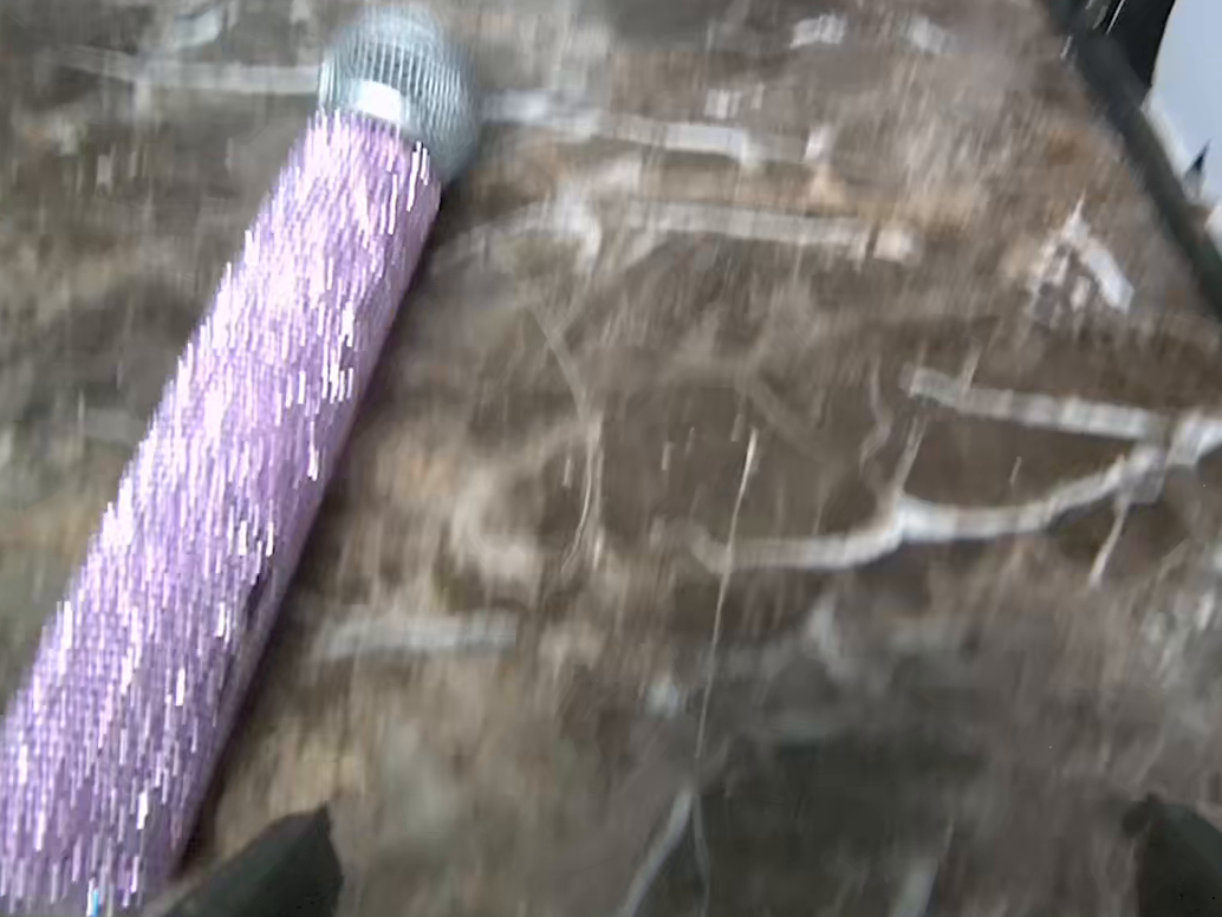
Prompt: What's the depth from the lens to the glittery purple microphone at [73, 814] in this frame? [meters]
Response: 0.139 meters or so.

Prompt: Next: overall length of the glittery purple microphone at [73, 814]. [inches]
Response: I'd say 8.6 inches.

